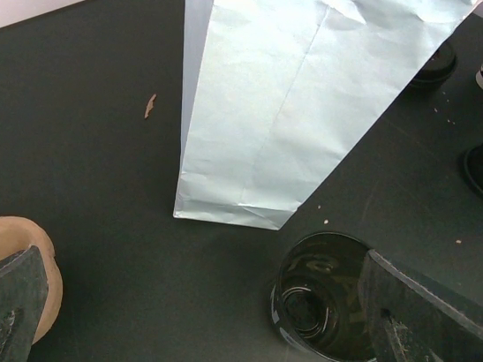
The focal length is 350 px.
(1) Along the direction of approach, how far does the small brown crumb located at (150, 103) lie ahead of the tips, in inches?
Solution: approx. 13.9 in
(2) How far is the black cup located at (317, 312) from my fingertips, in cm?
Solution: approx. 26.7 cm
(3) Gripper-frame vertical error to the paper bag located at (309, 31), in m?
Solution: 0.051 m up
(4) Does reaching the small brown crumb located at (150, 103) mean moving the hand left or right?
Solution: left
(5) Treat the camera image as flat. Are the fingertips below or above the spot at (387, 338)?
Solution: above
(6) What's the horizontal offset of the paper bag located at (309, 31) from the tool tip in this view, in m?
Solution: 0.052 m to the right
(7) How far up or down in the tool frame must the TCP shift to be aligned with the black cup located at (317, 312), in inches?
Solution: 7.7 in down
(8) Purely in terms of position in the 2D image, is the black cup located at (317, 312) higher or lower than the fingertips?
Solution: lower
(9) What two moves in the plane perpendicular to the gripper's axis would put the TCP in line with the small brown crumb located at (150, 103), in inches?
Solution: 2.8 in to the left, 2.5 in down
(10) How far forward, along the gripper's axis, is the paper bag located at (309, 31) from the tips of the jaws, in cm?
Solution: approx. 11.1 cm
